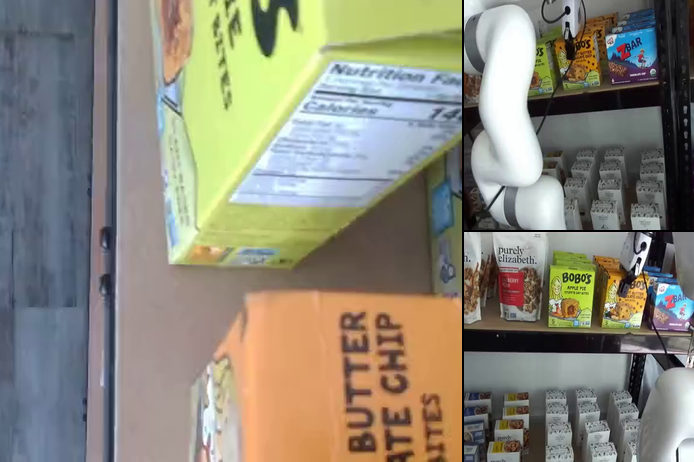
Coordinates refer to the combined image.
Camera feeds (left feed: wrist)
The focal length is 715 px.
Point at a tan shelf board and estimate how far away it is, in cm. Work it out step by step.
Position in the image: (143, 347)
Opposite edges: (117, 273), (430, 275)
Apparent size = sqrt((430 - 117)^2 + (275 - 273)^2) = 313 px
True size ≈ 12.6 cm
Depth = focal length * true size / apparent size = 715 * 12.6 / 313 = 28.8 cm
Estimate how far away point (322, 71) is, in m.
0.137
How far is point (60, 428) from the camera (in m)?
0.945
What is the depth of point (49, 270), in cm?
99.4
